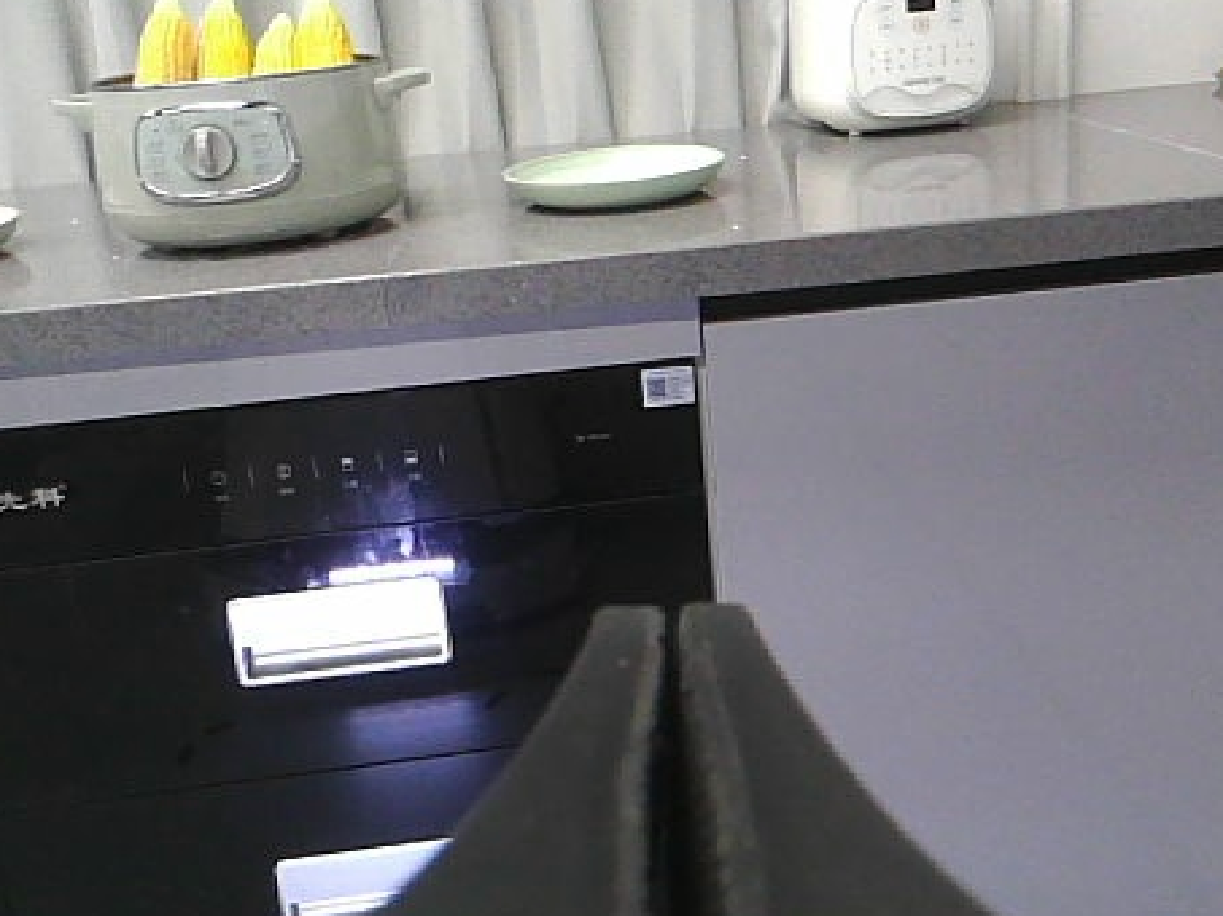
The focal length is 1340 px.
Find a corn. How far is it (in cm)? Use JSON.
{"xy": [227, 55], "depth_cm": 118.2}
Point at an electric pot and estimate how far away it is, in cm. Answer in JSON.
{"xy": [257, 157], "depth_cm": 103.2}
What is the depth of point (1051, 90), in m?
1.613
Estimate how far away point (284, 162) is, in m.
1.041
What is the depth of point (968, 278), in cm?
101.8
